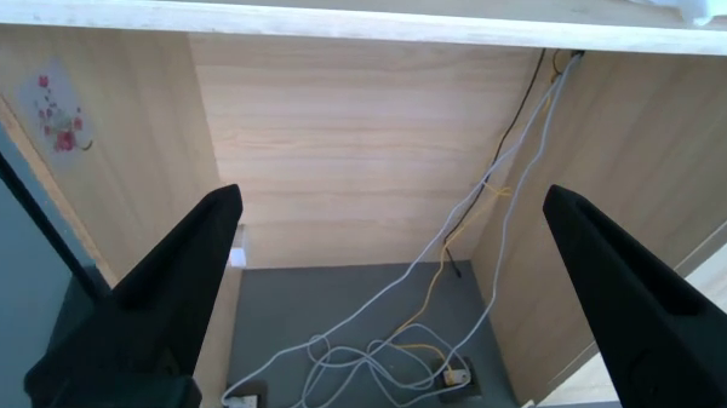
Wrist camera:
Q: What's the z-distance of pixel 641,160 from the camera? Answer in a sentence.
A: Looking through the camera, pixel 641,160 is about 0.680 meters away.
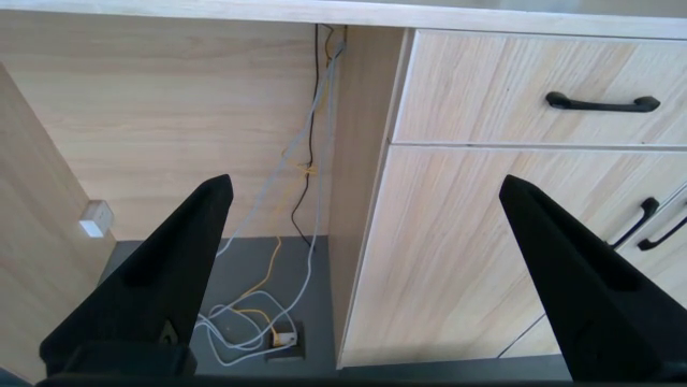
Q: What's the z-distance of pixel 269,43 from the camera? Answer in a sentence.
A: Looking through the camera, pixel 269,43 is about 0.806 meters away.
